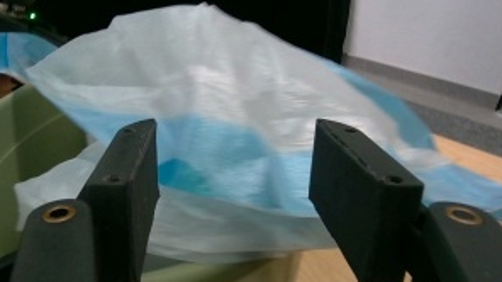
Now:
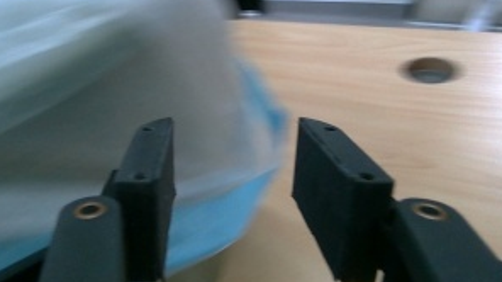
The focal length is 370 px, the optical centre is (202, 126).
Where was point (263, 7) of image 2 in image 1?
[345, 61]
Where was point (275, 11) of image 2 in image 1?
[357, 67]
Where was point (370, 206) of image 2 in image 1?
on the gripper
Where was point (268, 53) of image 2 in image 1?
hidden
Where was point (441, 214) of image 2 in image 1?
on the gripper
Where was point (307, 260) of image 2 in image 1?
out of view
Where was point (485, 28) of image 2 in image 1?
out of view
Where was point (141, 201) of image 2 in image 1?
on the gripper
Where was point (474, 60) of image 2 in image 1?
out of view
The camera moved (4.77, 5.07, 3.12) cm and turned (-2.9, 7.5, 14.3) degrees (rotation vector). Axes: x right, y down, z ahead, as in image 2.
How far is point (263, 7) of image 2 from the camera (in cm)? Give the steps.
Same point in image 1: (345, 61)
Lens distortion: small
With the camera's turn undone = (345, 61) rotated by (2.9, -7.5, -14.3) degrees = (272, 18)
Parallax in y = 18 - 7 = 11 px
Pixels from centre = 18 - 126 = -108 px
Depth = (focal length × move down - pixels from centre × move ahead) / parallax = (370 × 5.07 - (-108) × 3.12) / 11 = (1875.9 - (-336.96)) / 11 = 2212.86 / 11 = 201.2 cm
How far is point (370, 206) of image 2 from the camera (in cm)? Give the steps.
Same point in image 1: it moves with the camera, so can't triangulate
Estimated depth ≈ 7.0 cm
